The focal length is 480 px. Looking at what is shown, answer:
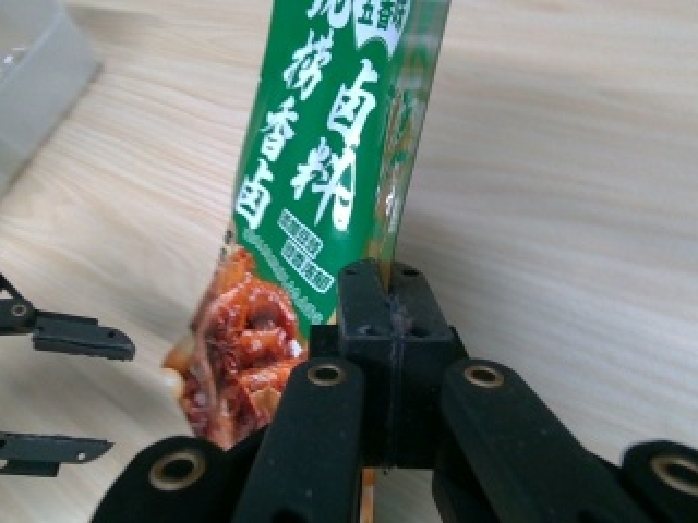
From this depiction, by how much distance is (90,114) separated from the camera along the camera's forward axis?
1.209 ft

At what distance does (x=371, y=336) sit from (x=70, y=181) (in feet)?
1.12

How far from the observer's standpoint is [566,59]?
0.26 meters

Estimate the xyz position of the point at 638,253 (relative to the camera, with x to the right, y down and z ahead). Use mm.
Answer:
(122, -3, 204)

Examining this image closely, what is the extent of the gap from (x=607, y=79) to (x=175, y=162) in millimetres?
259

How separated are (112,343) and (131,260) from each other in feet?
0.34

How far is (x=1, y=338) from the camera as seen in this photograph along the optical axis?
291 mm

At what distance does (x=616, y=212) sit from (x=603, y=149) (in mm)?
35

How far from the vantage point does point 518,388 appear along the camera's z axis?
0.07m

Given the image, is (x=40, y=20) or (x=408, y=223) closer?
(x=408, y=223)

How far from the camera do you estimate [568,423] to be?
0.606 ft

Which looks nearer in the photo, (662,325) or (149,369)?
(662,325)

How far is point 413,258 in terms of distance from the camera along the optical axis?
0.769ft

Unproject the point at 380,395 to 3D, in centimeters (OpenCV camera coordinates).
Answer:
(0.5, 2.2, 7.8)

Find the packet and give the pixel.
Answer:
(326, 164)

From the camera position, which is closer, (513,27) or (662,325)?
(662,325)

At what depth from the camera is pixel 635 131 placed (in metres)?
0.23

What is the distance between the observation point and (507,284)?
0.21 metres
